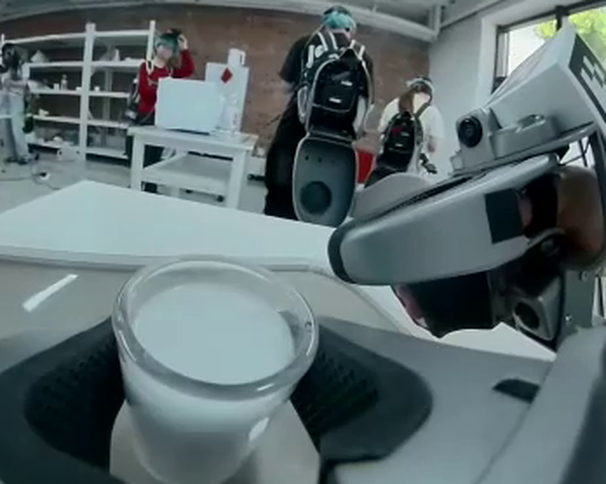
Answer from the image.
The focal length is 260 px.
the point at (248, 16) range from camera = 2798 millimeters
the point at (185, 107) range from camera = 1048 millimeters
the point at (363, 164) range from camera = 3378 millimeters
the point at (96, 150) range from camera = 2749 millimeters
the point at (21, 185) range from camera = 1553 millimeters
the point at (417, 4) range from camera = 2808 millimeters
